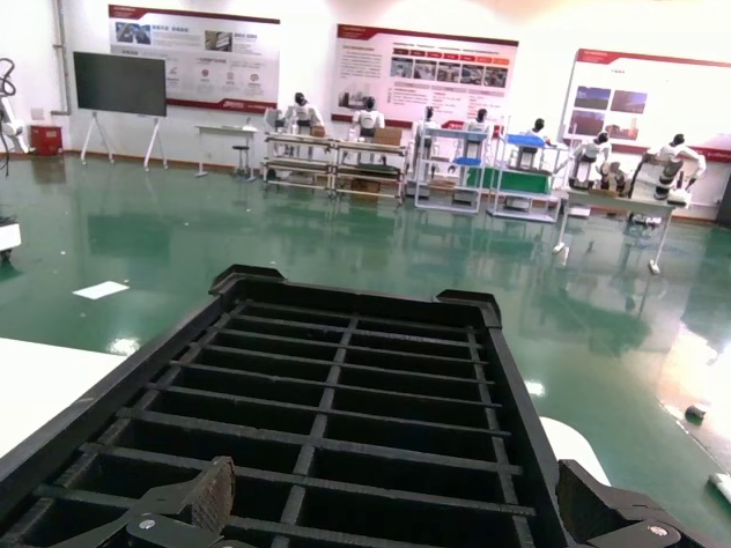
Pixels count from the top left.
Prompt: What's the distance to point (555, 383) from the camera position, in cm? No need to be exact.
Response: 218 centimeters

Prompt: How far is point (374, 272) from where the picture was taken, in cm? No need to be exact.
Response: 335 centimeters

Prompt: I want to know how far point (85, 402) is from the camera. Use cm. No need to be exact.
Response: 31 centimeters

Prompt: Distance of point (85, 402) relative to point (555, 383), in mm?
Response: 2220 millimeters

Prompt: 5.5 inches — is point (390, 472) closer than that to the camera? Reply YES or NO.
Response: NO

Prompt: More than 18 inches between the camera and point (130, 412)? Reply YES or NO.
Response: NO

